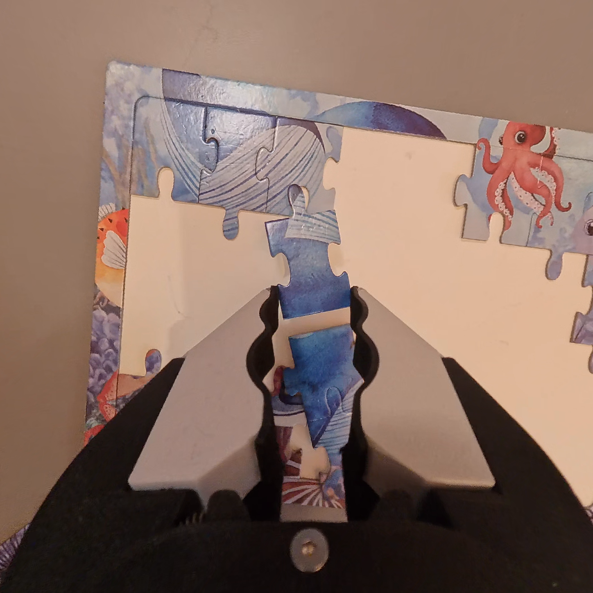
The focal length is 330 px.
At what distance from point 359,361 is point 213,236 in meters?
0.108

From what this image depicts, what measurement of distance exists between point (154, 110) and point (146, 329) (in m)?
0.109

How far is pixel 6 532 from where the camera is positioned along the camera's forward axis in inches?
7.13

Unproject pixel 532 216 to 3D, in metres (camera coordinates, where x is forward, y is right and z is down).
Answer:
(0.170, 0.124, -0.040)

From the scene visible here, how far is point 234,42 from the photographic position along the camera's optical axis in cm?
17.4

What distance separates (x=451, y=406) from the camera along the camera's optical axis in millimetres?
74

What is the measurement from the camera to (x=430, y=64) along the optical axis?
6.75 inches

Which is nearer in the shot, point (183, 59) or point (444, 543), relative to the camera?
point (444, 543)

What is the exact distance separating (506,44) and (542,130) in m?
0.046

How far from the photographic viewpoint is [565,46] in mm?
169

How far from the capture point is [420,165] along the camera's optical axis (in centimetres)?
17.2

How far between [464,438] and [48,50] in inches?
9.46

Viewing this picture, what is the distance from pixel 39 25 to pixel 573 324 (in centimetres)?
30.8

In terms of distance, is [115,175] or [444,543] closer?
[444,543]

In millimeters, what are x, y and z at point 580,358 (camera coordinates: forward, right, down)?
(171, 157, 35)

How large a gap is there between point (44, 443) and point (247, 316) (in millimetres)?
156

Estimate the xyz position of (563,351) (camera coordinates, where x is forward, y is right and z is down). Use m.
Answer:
(0.171, 0.148, 0.032)

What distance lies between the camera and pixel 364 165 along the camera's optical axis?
17.3cm

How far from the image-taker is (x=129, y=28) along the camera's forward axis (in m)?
0.176

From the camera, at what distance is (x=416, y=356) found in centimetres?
9.1
